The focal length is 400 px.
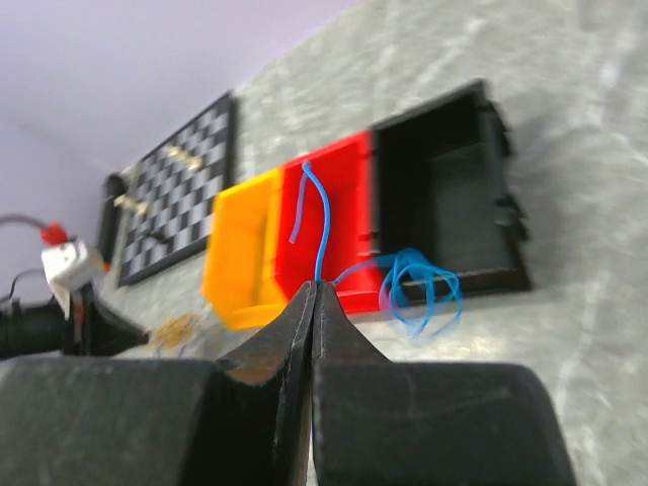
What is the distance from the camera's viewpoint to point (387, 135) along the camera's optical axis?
0.402m

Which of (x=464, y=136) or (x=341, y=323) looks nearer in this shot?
(x=341, y=323)

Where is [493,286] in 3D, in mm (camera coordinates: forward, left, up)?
(340, -139, -39)

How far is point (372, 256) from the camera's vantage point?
0.356 meters

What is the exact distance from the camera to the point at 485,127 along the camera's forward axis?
1.066 feet

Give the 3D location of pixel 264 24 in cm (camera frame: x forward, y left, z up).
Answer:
(67.3, 11.4, 36.9)

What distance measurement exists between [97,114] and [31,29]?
19.6cm

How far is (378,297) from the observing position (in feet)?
1.251

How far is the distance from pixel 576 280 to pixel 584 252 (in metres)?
0.025

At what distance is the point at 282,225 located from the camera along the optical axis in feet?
1.455

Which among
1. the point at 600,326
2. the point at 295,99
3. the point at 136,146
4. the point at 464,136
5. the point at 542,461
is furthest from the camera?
the point at 136,146

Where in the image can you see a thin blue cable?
[415, 290]

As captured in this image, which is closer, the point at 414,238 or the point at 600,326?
the point at 600,326

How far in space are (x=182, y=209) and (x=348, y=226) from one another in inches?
14.36

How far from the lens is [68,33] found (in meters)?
0.680

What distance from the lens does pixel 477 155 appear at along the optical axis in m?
0.406

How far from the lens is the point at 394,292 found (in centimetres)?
37.2

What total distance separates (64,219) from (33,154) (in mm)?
158
